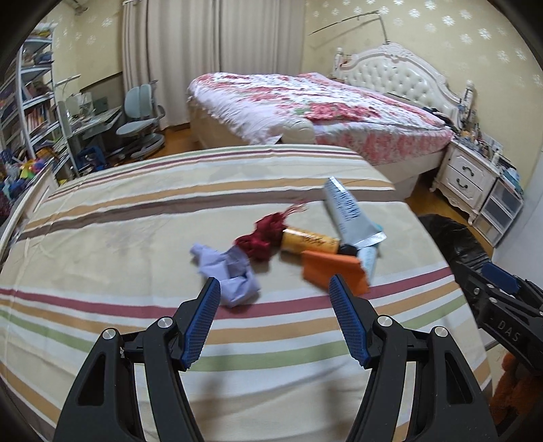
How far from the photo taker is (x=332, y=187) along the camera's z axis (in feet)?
0.744

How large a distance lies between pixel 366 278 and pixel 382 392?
12.0 centimetres

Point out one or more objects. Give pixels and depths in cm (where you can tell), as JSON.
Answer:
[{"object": "orange wrapper", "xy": [334, 270]}, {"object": "orange bottle", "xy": [311, 240], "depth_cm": 17.8}, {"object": "striped bed cover", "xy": [102, 245], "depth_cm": 18.9}, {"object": "desk chair", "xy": [141, 109], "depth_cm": 162.9}, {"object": "crumpled lilac paper", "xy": [231, 275], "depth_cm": 15.8}, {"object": "silver pouch", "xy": [350, 213], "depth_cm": 20.6}]

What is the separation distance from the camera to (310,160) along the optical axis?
13.24 inches

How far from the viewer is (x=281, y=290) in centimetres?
16.6

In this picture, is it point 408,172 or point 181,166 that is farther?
point 408,172

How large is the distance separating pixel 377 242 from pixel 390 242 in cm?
3.2

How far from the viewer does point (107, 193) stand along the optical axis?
0.878 feet

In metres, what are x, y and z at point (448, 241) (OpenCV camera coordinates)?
(0.411, 0.031, 0.361)

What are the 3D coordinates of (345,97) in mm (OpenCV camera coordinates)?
(439, -807, 1041)

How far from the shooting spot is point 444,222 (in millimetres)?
354

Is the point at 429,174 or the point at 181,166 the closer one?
the point at 181,166

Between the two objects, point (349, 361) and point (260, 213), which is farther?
point (260, 213)

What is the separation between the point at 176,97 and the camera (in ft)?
6.589

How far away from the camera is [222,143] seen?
3.115ft

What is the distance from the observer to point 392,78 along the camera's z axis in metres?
1.559

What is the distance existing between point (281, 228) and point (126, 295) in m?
0.161

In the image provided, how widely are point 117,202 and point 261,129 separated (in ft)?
1.452
